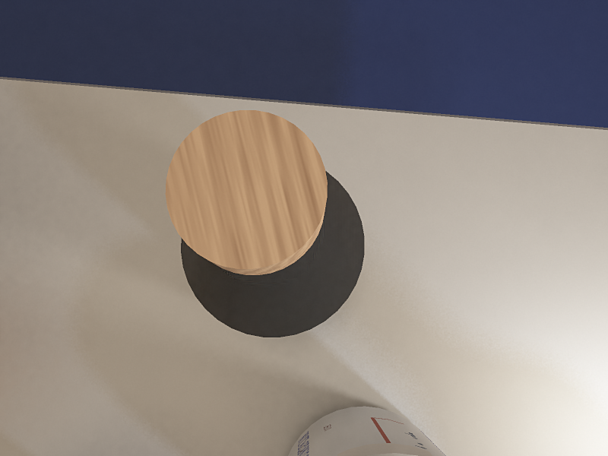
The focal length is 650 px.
Depth to the bottle @ column 263, row 225, please.
a: 3.4 in b: 4.7 in
b

Which is at less depth: the spot at column 329, row 216 or the spot at column 251, row 451?
a: the spot at column 329, row 216 b: the spot at column 251, row 451
a

Give me the direct distance from the spot at column 251, row 451 to the bottle @ column 263, row 225.
a: 9.7 in b: 6.3 in
a

How far does the spot at column 329, row 216 sit from the spot at column 321, row 239?
a: 1.5 in b: 0.8 in
b

